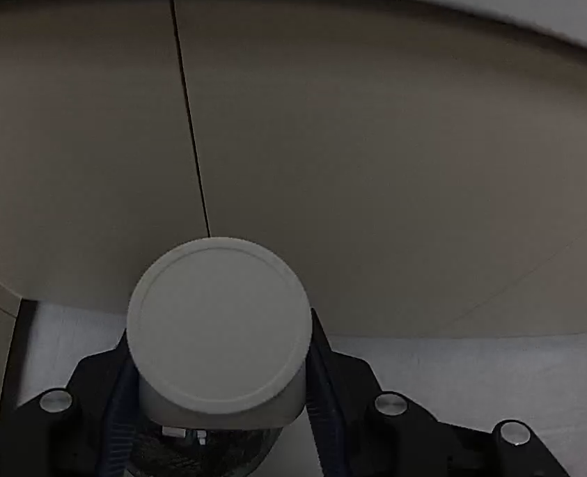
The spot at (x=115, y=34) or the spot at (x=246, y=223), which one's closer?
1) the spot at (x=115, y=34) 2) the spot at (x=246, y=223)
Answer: 1
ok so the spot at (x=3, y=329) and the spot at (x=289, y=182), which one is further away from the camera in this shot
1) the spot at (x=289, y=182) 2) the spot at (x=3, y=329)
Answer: 2
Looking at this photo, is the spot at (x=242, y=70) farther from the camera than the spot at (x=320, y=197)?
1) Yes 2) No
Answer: 2
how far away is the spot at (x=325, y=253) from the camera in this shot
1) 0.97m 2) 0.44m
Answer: 2
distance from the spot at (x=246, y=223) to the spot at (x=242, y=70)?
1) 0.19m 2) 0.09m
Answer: 1
